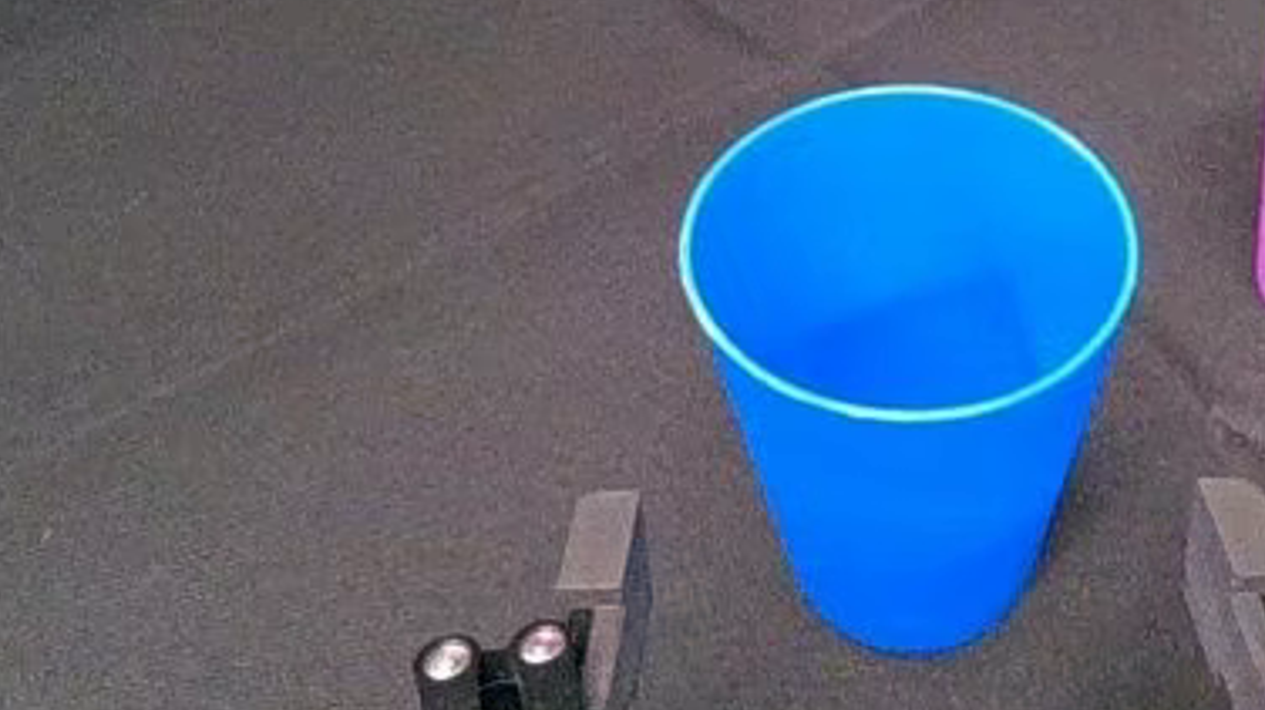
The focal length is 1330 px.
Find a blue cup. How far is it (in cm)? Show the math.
Position in the image: (906, 260)
Endpoints: (847, 95), (1031, 572)
Size in pixels = √((1031 − 847)² + (572 − 95)²) = 511 px
True size ≈ 8.2 cm
Distance from the camera = focal length × true size ÷ size in pixels = 1330 × 8.2 ÷ 511 = 21.3 cm
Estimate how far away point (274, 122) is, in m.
0.33
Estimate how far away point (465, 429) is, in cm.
26.3
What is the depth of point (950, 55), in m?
0.34
